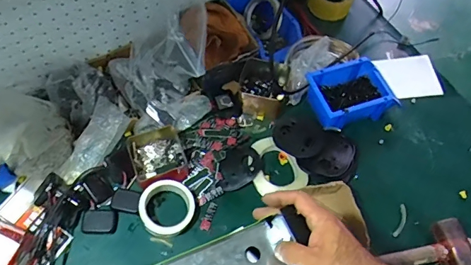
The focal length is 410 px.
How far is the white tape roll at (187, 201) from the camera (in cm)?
73.4
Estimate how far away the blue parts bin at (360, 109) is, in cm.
85.2
